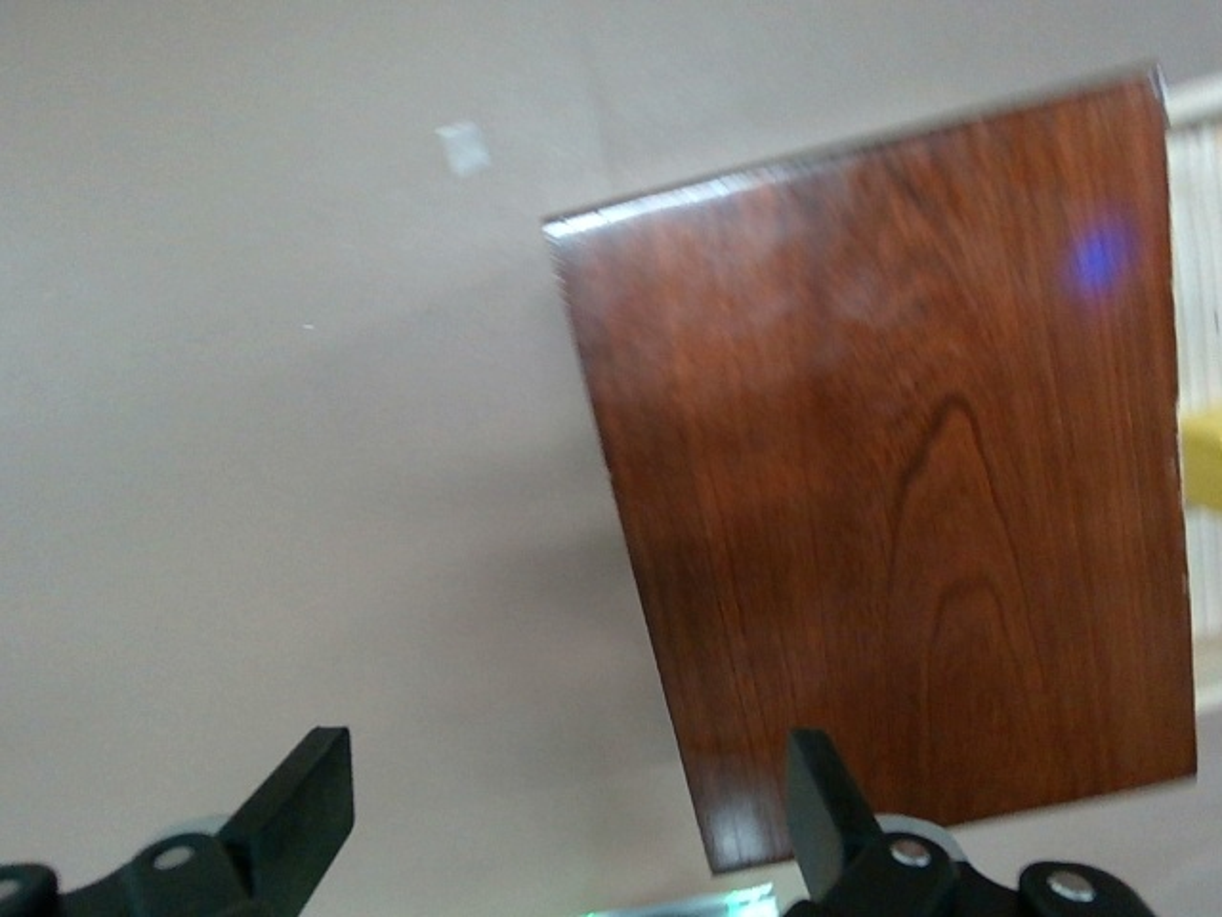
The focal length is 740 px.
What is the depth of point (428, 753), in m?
0.608
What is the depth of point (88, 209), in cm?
50.2
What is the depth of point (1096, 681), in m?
0.361
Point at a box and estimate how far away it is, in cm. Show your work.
Position in the image: (898, 461)
Edges: (631, 558), (1175, 419)
Apparent size = sqrt((1175 - 631)**2 + (558 - 419)**2) = 561 px
Actual size ~ 25.2 cm
Depth = focal length * actual size / apparent size = 740 * 25.2 / 561 = 33.2 cm
